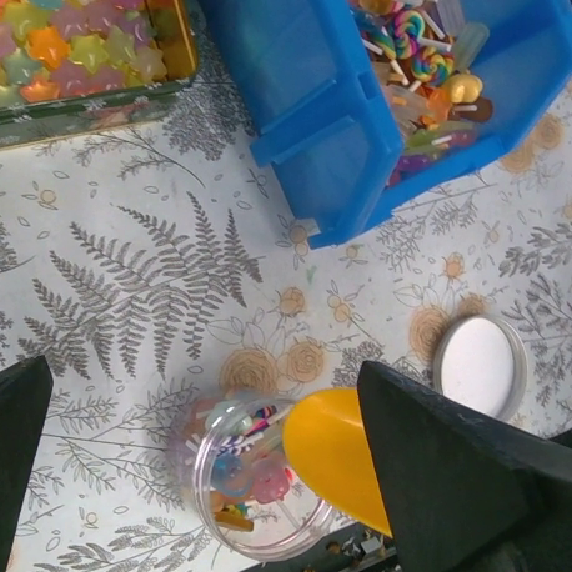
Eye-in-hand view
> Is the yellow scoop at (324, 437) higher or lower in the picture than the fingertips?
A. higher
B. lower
B
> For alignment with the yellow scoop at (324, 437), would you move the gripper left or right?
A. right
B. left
A
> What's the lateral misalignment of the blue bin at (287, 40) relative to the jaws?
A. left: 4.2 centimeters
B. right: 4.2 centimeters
B
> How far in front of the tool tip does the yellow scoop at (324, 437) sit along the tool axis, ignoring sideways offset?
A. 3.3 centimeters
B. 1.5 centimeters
A
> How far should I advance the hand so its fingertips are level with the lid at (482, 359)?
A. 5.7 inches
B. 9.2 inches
A
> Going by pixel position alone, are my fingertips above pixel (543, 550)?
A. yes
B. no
A
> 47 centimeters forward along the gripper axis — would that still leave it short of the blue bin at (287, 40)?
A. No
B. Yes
A
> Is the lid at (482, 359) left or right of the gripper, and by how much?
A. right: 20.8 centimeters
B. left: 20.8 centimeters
A
